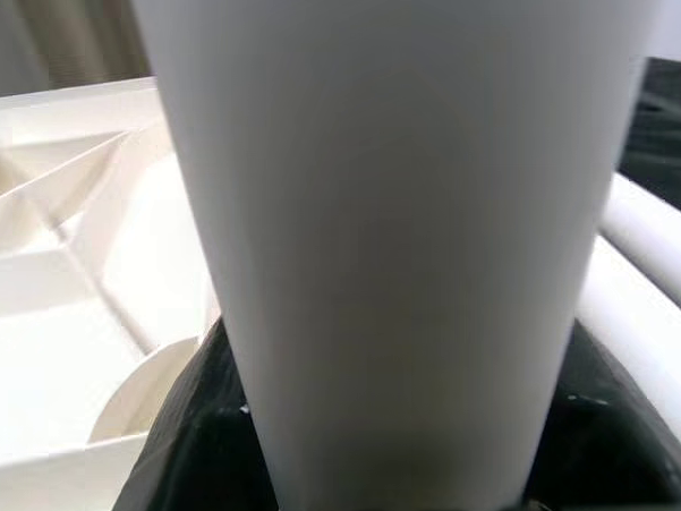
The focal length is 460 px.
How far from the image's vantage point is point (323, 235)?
49 mm

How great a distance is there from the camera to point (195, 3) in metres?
0.042

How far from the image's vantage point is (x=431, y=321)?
5.4 centimetres

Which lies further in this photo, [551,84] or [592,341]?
[592,341]

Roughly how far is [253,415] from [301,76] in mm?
42

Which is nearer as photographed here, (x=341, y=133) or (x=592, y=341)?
(x=341, y=133)

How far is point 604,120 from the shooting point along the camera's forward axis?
0.048 metres

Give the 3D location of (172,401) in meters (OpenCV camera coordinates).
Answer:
(-0.023, 0.020, 0.064)

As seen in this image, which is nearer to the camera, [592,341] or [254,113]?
[254,113]

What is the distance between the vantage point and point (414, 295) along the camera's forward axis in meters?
0.052

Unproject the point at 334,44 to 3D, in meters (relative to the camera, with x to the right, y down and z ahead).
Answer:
(0.000, -0.019, 0.040)

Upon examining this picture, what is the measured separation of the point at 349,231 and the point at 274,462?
34mm

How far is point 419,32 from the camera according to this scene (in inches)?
1.57

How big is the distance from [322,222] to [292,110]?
1.2 centimetres

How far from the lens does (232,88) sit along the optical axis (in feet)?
0.146

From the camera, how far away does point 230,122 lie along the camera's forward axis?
4.7 cm

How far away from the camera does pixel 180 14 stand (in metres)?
0.043

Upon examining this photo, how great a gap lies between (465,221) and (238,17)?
29 millimetres

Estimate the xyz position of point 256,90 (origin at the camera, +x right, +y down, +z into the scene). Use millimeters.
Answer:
(-8, -16, 44)

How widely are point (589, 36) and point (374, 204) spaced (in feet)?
0.084
